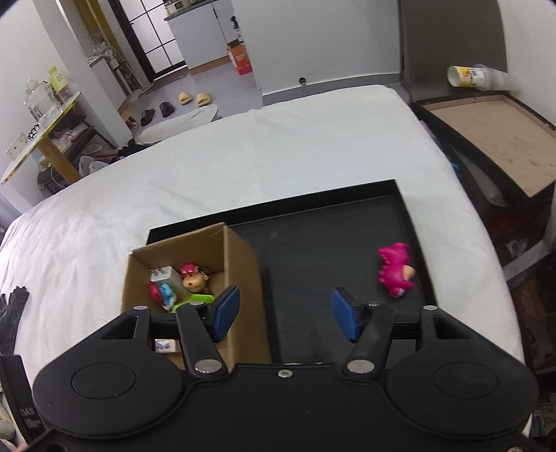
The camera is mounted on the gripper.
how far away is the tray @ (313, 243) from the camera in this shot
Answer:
0.35 m.
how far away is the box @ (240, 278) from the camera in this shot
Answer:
0.26 m.
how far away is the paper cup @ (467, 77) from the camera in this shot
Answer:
0.46 m.
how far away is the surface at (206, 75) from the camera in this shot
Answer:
2.07 m.
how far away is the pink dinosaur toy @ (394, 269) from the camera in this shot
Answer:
0.27 m.
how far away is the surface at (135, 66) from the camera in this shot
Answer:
2.26 m.
